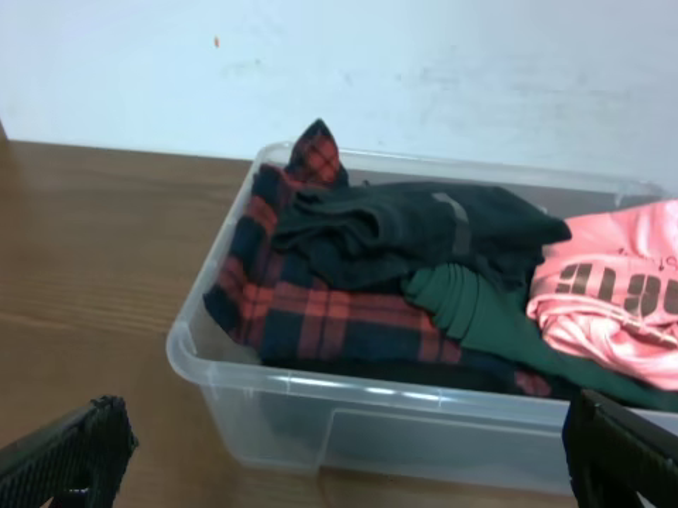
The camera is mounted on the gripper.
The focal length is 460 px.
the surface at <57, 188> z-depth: 609 millimeters
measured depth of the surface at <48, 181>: 620 millimeters
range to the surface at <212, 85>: 636 millimeters
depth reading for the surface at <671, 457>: 64 millimeters
